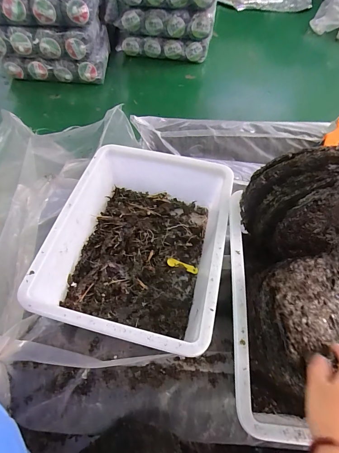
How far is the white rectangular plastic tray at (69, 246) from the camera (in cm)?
52.2
